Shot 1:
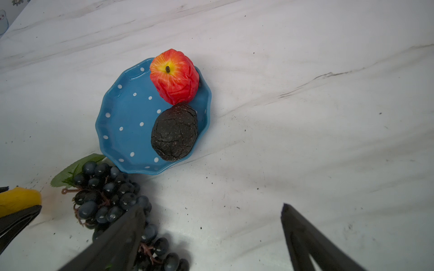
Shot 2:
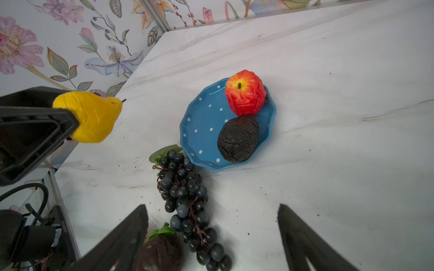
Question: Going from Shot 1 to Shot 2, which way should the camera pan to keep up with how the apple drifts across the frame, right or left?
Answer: right

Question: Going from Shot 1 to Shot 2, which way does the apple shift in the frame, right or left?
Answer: right

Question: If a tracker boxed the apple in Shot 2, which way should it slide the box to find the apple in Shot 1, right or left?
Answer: left

